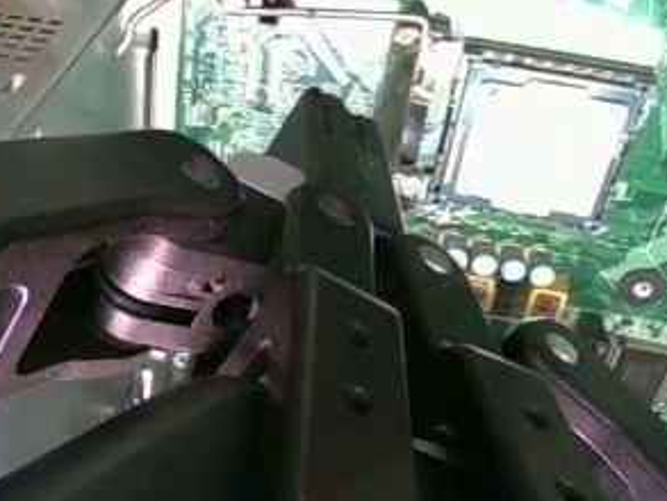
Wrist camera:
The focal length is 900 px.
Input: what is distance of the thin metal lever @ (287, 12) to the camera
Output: about 0.20 m
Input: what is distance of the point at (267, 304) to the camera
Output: about 0.11 m
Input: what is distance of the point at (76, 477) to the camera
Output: about 0.07 m
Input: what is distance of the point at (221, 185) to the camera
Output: about 0.11 m
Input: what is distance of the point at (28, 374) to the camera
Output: about 0.10 m
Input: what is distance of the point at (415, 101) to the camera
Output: about 0.21 m
